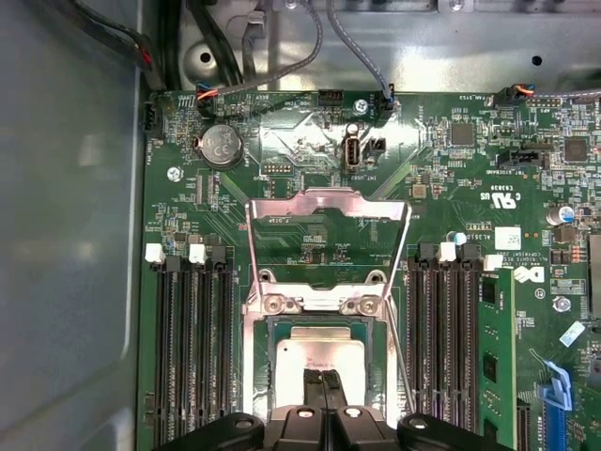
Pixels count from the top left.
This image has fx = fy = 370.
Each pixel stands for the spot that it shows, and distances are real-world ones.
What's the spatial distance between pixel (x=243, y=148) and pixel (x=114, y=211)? 2.7 in.
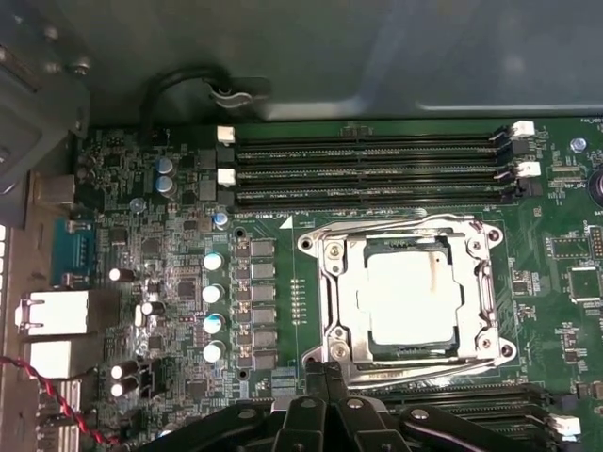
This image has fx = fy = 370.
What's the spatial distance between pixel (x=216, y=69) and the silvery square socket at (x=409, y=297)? 5.1 in.
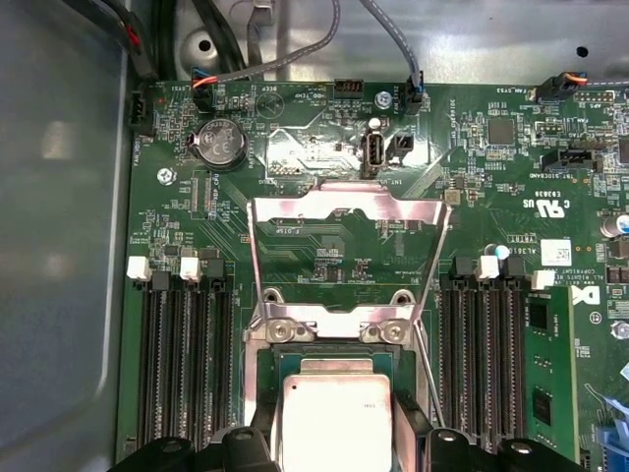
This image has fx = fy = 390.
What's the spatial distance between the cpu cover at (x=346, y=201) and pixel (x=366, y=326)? 2.1 in.
